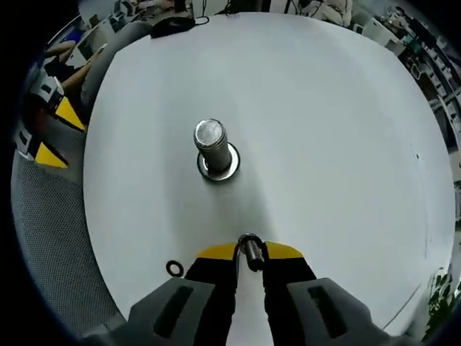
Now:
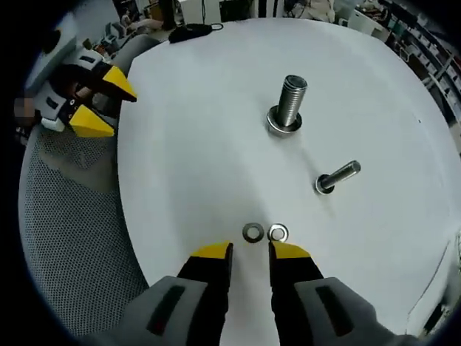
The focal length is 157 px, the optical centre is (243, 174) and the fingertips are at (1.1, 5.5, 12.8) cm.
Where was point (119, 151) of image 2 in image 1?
[88, 157]
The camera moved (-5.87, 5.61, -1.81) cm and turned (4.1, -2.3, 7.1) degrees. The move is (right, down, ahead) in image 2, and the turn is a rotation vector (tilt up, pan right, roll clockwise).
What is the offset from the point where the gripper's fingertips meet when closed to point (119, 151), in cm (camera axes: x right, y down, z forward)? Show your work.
Same point in image 1: (88, 157)
Lens distortion: too large to triangulate
Estimated depth ≈ 16.7 cm
Right of the camera ≈ -17.6 cm
Down from the camera ≈ -3.3 cm
Offset = (right, down, depth) - fingertips = (-17.6, -3.3, 16.7) - (1.1, 5.5, 12.8) = (-18.7, -8.8, 3.9) cm
Between the fingers? no
